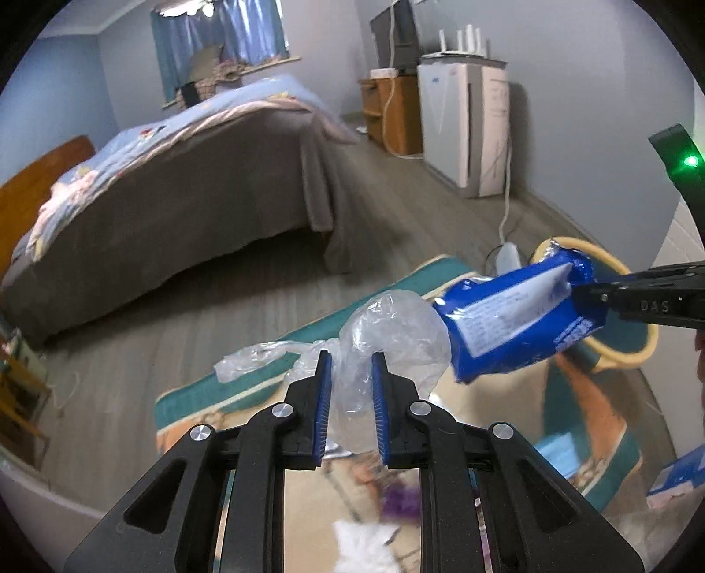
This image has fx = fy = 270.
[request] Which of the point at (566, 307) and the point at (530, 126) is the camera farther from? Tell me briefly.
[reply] The point at (530, 126) is the farther one.
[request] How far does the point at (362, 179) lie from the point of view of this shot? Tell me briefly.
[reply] It's about 1260 mm away.
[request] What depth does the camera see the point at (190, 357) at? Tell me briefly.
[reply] I'd say 637 mm.
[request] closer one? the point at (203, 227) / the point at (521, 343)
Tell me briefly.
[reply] The point at (521, 343) sits closer.
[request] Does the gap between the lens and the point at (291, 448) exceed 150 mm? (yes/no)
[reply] no
